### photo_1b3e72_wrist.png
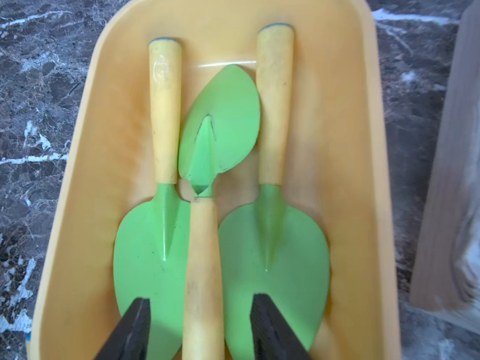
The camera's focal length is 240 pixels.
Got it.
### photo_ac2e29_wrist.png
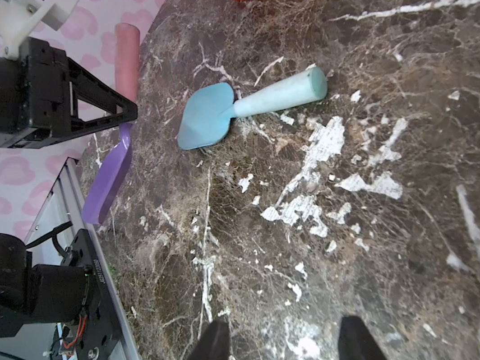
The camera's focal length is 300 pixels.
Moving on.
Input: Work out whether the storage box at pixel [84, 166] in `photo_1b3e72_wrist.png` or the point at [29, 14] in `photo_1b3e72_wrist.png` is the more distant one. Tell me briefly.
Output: The point at [29, 14] in `photo_1b3e72_wrist.png` sits farther back.
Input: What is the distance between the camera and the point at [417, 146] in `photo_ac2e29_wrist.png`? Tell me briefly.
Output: Close to 19.1 cm.
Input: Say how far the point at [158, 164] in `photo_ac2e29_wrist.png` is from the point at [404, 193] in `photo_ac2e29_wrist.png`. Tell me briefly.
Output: About 31.3 cm, straight-line.
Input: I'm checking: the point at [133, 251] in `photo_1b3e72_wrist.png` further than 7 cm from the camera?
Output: Yep
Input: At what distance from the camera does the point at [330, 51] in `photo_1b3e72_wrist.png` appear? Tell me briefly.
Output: Looks like 16.4 cm.
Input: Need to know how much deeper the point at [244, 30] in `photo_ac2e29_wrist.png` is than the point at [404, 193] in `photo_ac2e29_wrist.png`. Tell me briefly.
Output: The point at [244, 30] in `photo_ac2e29_wrist.png` is farther by 17.7 cm.
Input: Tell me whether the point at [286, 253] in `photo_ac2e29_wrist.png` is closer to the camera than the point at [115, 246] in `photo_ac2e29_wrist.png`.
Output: Yep
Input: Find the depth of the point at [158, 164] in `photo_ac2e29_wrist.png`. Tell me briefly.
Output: The point at [158, 164] in `photo_ac2e29_wrist.png` sits about 41.7 cm away.
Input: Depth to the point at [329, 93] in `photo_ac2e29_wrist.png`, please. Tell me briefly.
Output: The depth is 25.4 cm.
